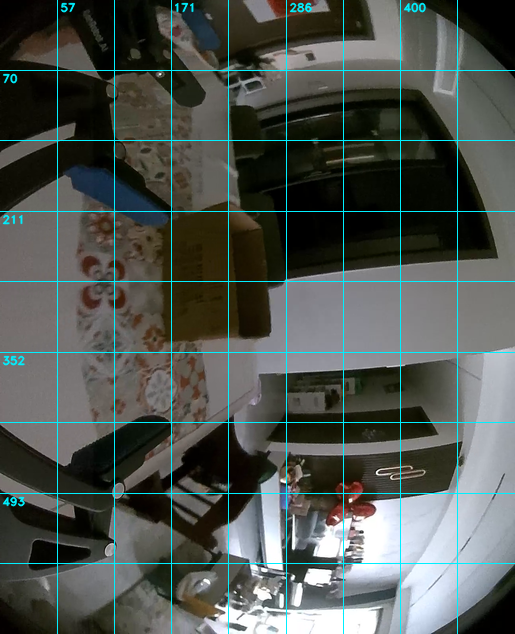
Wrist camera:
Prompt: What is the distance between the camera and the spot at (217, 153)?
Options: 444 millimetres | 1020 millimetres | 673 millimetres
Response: 673 millimetres

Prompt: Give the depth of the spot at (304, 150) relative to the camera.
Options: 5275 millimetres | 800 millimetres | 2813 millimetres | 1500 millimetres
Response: 1500 millimetres

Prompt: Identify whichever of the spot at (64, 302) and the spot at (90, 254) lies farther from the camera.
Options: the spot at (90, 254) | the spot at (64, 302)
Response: the spot at (90, 254)

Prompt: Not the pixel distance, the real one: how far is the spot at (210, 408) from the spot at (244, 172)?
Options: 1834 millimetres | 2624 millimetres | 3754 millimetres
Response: 1834 millimetres

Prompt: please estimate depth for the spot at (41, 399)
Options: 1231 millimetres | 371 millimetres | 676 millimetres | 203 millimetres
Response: 203 millimetres

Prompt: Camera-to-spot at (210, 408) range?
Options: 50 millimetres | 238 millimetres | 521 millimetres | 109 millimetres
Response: 521 millimetres

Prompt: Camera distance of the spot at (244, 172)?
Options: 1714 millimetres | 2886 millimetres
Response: 1714 millimetres

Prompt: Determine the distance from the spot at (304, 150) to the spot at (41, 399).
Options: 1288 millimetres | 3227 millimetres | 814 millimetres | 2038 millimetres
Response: 2038 millimetres

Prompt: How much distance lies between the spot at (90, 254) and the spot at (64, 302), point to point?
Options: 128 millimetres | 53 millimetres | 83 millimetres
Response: 83 millimetres

